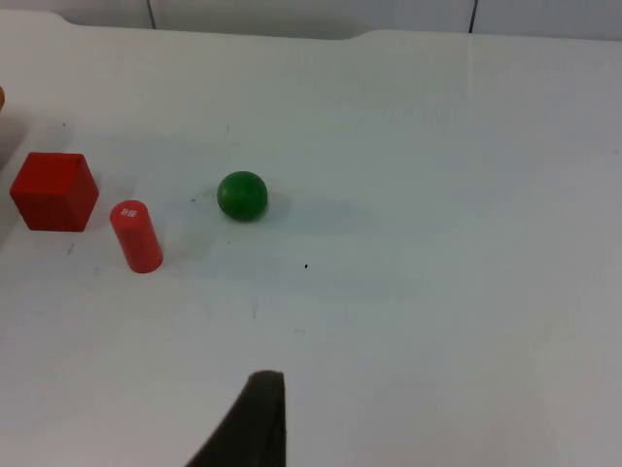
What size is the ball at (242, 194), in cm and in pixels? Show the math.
True size ≈ 4.4 cm
Endpoints: (242, 171), (242, 221)
Size in pixels = 221 - 171 = 50 px
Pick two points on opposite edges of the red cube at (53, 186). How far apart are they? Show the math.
True size ≈ 6.7 cm
Endpoints: (53, 153), (53, 230)
Size in pixels = 230 - 153 = 77 px
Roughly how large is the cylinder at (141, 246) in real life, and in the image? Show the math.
True size ≈ 6.5 cm
Endpoints: (123, 201), (151, 271)
Size in pixels = √((151 - 123)² + (271 - 201)²) = 75 px
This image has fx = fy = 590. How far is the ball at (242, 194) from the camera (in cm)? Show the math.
Distance = focal length · true size / size in pixels = 590 · 4.4 / 50 = 51.9 cm
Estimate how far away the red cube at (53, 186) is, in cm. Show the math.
Distance = focal length · true size / size in pixels = 590 · 6.7 / 77 = 51.3 cm
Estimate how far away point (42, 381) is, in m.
0.44
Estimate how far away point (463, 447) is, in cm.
39.7
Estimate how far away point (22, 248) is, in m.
0.52
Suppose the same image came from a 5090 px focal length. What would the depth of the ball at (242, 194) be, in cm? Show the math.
Distance = focal length · true size / size in pixels = 5090 · 4.4 / 50 = 447.9 cm
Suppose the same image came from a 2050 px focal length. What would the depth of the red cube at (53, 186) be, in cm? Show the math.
Distance = focal length · true size / size in pixels = 2050 · 6.7 / 77 = 178.4 cm
